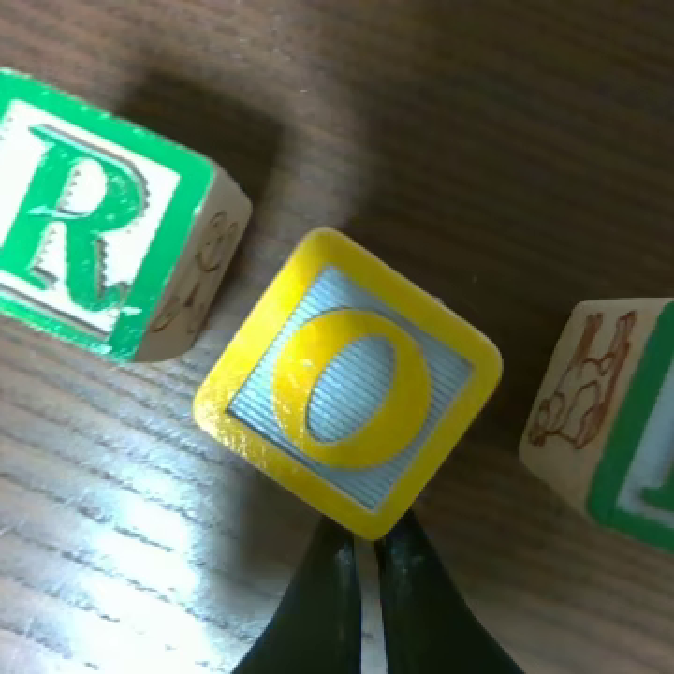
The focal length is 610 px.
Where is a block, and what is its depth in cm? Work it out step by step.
Location: (83, 227)
Edge pixels: (38, 329), (129, 123)
Size in pixels = √((129 - 38)² + (329 - 123)²) = 225 px
Physical size ≈ 2.7 cm
Distance from the camera = focal length × physical size / size in pixels = 610 × 2.7 / 225 = 7.3 cm
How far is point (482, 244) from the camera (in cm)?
10.5
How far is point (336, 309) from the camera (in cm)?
7.5
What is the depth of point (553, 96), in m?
0.104
